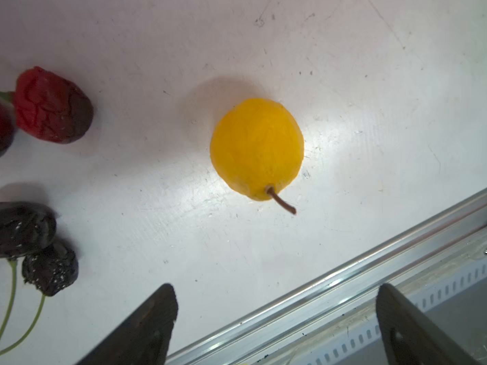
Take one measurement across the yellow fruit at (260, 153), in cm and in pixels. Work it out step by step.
Physical size: about 5.1 cm
Edges: (209, 146), (303, 159)
Size in pixels = sqrt((303 - 209)^2 + (159 - 146)^2) = 95 px
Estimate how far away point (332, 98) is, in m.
0.164
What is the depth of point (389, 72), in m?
0.168
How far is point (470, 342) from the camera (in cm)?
34.6
